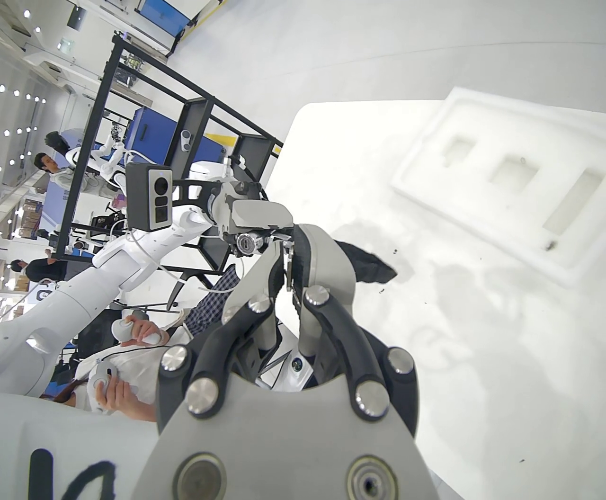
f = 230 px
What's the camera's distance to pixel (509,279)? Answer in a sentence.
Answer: The distance between the lens and pixel (509,279) is 0.32 m.
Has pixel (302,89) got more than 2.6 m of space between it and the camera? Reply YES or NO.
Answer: NO.
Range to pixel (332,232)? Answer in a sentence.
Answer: The estimated depth of pixel (332,232) from the camera is 0.55 m.
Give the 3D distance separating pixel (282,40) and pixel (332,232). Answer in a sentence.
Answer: The Euclidean distance from pixel (282,40) to pixel (332,232) measures 2.53 m.
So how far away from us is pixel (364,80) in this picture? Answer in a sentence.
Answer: The camera is separated from pixel (364,80) by 1.40 m.
